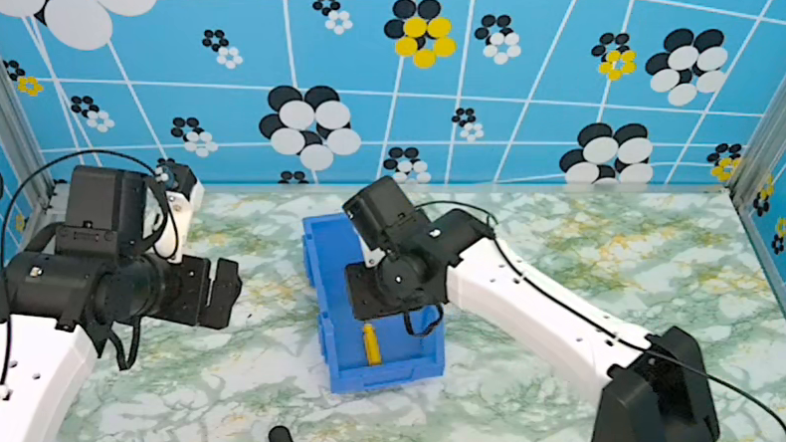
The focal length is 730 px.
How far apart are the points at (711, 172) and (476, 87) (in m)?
0.458
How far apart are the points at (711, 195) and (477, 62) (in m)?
0.479
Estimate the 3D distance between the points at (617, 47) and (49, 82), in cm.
84.6
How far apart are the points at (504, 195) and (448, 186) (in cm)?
10.3
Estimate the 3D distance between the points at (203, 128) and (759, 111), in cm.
87.5
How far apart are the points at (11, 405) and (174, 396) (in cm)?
53.9
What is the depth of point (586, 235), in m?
1.164
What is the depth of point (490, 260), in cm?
65.9
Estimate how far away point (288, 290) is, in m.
1.092
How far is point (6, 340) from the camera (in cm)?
48.8
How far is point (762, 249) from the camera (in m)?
1.200
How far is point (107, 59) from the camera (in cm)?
107.4
